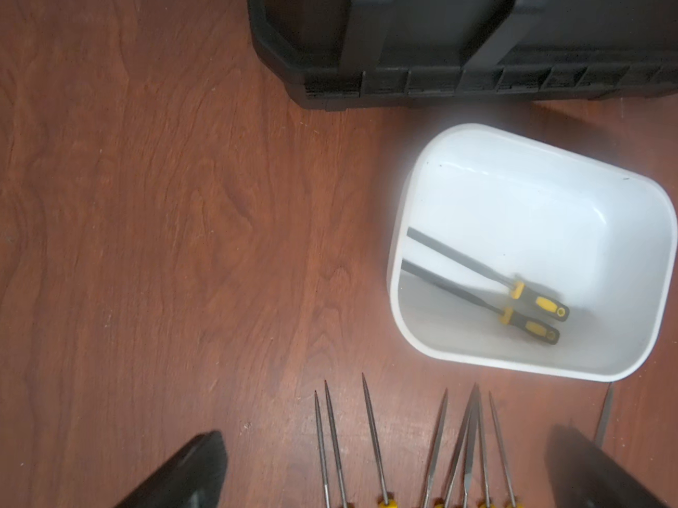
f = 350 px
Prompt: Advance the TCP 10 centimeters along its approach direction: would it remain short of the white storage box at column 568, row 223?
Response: Yes.

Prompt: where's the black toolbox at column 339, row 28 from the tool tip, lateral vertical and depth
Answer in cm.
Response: 2.3 centimeters to the left, 9.8 centimeters up and 12.2 centimeters forward.

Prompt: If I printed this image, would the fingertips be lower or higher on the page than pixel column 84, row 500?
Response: Higher.

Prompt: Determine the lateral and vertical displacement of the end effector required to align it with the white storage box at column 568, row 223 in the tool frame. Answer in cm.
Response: 17.9 centimeters to the right and 5.3 centimeters down.

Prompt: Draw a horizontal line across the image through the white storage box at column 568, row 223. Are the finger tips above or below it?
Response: Below.

